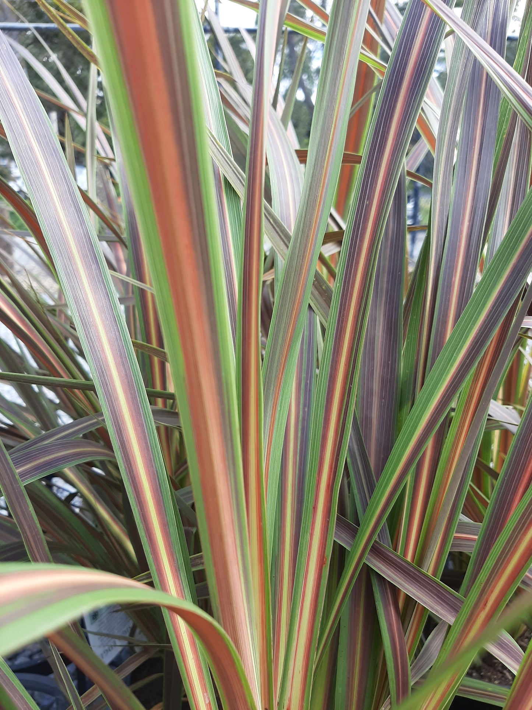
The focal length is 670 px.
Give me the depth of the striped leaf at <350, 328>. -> The striped leaf at <350, 328> is at a depth of 17.6 in.
